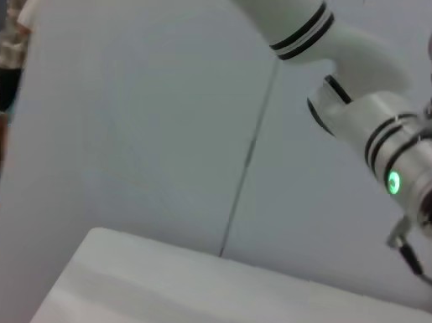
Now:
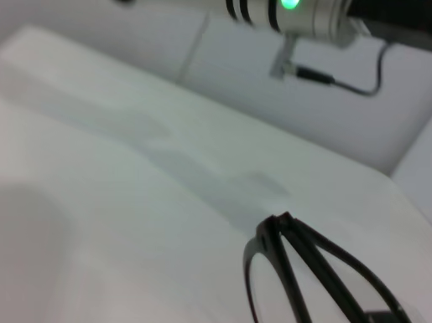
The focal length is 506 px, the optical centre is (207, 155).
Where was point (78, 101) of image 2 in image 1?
[148, 290]
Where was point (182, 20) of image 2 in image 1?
[222, 207]
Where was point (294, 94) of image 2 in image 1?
[329, 256]
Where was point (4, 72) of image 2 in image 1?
[89, 275]
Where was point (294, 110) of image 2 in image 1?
[332, 270]
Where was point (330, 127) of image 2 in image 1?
[370, 281]
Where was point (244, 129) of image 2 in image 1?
[291, 294]
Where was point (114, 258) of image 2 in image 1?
out of view
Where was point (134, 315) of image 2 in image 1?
out of view
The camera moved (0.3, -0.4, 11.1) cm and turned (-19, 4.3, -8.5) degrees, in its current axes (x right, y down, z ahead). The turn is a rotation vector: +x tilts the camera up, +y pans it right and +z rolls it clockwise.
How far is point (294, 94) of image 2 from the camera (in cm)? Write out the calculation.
Match in image 1: (329, 256)
Lens distortion: small
Corrected for the turn = (329, 256) rotated by (19, -4.3, 8.5) degrees = (284, 100)
Disparity in x = 284 - 294 = -10 px
Pixels from centre = 284 - 207 = 77 px
Depth = (focal length * move right - pixels from centre * move ahead) / disparity = (506 * 0.3 - 77 * 11.1) / (-10) = (151.8 - 854.7) / (-10) = -702.9 / (-10) = 70.3 cm
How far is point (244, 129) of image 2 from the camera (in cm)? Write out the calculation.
Match in image 1: (291, 294)
Lens distortion: small
Corrected for the turn = (291, 294) rotated by (19, -4.3, 8.5) degrees = (242, 130)
Disparity in x = 242 - 244 = -2 px, too small to triangulate
Depth: about 66.7 cm
